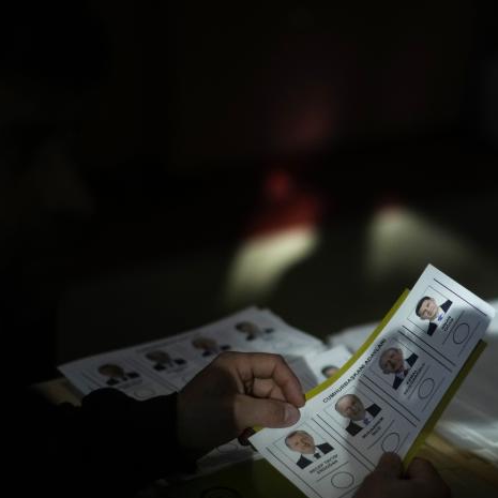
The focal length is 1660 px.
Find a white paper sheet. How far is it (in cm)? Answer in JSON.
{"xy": [379, 393], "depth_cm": 128.5}
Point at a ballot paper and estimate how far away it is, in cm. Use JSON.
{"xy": [191, 359], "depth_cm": 148.5}
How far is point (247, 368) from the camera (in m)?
1.32
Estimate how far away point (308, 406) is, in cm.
131.4
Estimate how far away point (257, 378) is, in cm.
133.3
